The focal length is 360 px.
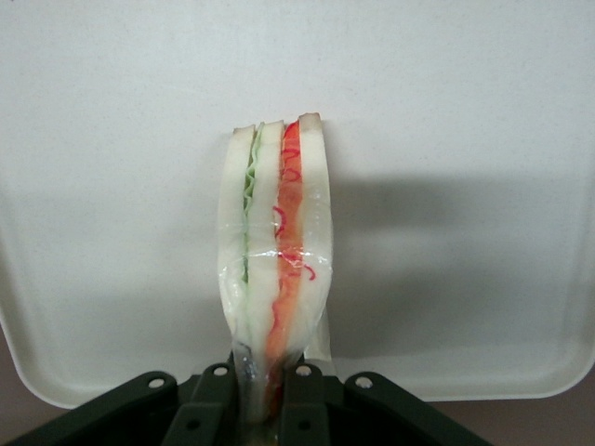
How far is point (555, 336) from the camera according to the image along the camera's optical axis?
230 mm

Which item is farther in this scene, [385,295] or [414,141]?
[385,295]

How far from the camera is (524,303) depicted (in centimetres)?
22.4

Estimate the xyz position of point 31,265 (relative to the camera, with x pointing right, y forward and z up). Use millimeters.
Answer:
(-172, 229, -24)

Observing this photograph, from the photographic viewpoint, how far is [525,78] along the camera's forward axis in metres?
0.187

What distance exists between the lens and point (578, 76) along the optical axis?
0.186 metres

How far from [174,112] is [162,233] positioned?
72mm

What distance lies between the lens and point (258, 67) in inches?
7.51

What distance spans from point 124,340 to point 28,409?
10.1 cm

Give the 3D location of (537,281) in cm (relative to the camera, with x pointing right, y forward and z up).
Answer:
(14.6, 22.0, -3.3)

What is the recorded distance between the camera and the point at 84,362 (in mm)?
249

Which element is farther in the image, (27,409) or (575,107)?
(27,409)

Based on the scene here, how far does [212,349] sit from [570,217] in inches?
9.27

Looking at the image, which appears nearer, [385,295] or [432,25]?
[432,25]

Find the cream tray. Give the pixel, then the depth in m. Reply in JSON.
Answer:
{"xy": [112, 232], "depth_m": 0.221}

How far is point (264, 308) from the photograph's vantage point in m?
0.125

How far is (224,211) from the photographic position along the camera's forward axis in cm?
14.1

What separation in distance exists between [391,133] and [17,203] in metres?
0.226

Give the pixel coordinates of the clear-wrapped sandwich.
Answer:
(276,251)
